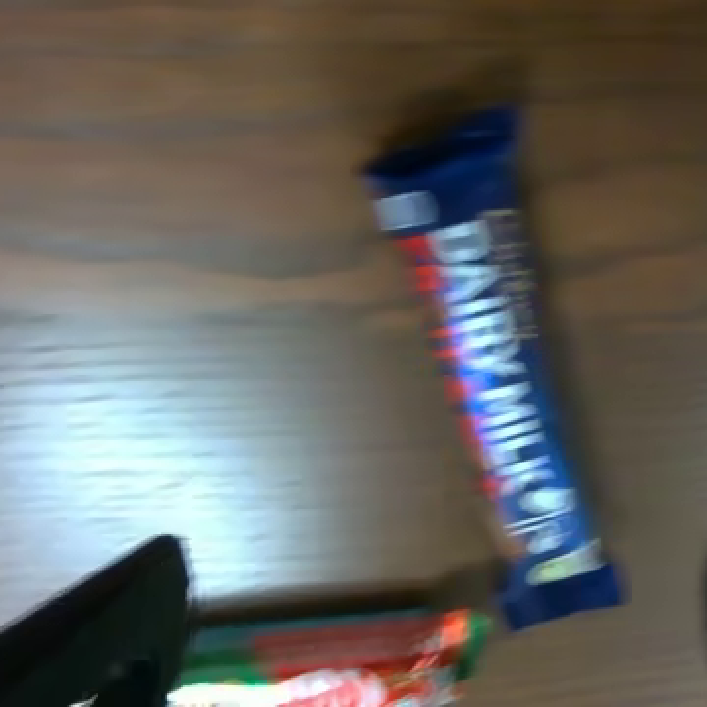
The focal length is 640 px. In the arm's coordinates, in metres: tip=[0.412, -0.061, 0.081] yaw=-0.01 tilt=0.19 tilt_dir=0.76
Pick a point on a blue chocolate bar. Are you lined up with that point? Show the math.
Blue chocolate bar: pixel (450, 217)
Going straight down, the gripper lands at: (395, 379)
Offset right in the image ≈ 0.013 m
Offset up in the image ≈ 0.047 m
Image right, in the arm's axes = (cos(yaw), sin(yaw)) = (cos(-0.01), sin(-0.01)) = (1.000, -0.010)
Image up, in the arm's axes = (-sin(yaw), cos(yaw)) = (0.010, 1.000)
Move = offset right × image right + offset up × image up = 0.013 × (1.000, -0.010) + 0.047 × (0.010, 1.000) = (0.013, 0.047) m
Goal = tip + move = (0.412, -0.061) + (0.013, 0.047) = (0.425, -0.014) m
Distance to move = √(0.013² + 0.047²) = 0.049 m
Lined up (within 0.02 m)? 0.049 ≥ 0.02, so no
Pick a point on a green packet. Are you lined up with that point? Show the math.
Green packet: pixel (389, 658)
Going straight down, the gripper lands at: (395, 379)
Offset right in the image ≈ -0.004 m
Offset up in the image ≈ -0.088 m
Image right, in the arm's axes = (cos(yaw), sin(yaw)) = (cos(-0.01), sin(-0.01)) = (1.000, -0.010)
Image up, in the arm's axes = (-sin(yaw), cos(yaw)) = (0.010, 1.000)
Move = offset right × image right + offset up × image up = -0.004 × (1.000, -0.010) + (-0.088) × (0.010, 1.000) = (-0.005, -0.088) m
Goal = tip + move = (0.412, -0.061) + (-0.005, -0.088) = (0.407, -0.149) m
Distance to move = √((-0.005)² + (-0.088)²) = 0.088 m
Lined up (within 0.02 m)? 0.088 ≥ 0.02, so no
